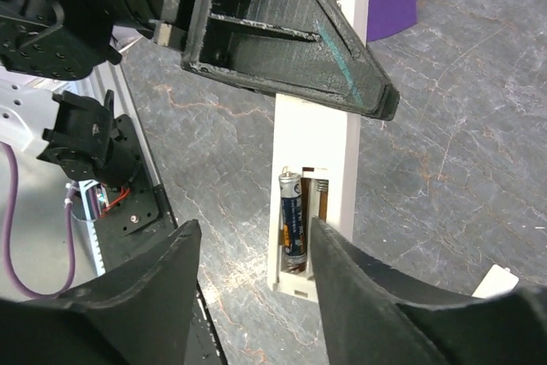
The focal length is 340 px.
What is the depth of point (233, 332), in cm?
39.0
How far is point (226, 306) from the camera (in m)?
0.403
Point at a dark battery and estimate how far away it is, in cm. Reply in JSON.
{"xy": [288, 178], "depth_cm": 15.0}
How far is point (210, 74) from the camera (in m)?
0.151
